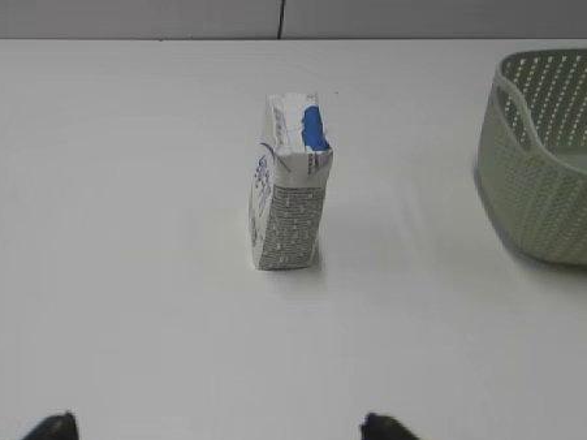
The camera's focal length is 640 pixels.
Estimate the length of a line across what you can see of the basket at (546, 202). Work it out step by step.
Physical size: about 16.2 cm
Opposite edges: (548, 51), (548, 261)
Size in the image = 261 - 51 = 210 px
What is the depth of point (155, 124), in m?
0.58
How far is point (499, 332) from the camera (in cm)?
43.2
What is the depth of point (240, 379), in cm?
40.2
